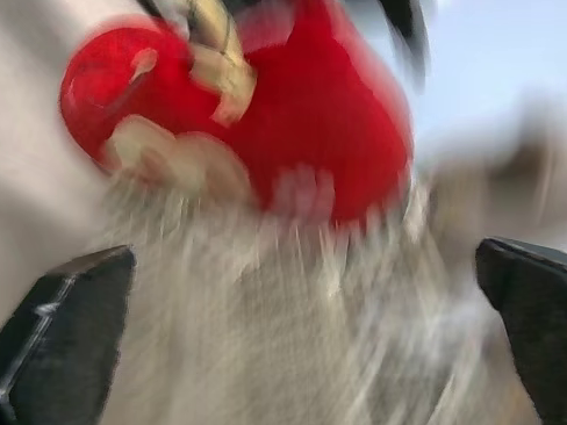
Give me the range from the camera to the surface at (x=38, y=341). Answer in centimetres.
Approximately 6.2 cm.
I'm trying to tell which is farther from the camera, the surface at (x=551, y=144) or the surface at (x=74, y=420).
It would be the surface at (x=551, y=144).
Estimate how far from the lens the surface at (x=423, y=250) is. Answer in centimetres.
About 28.7 cm.
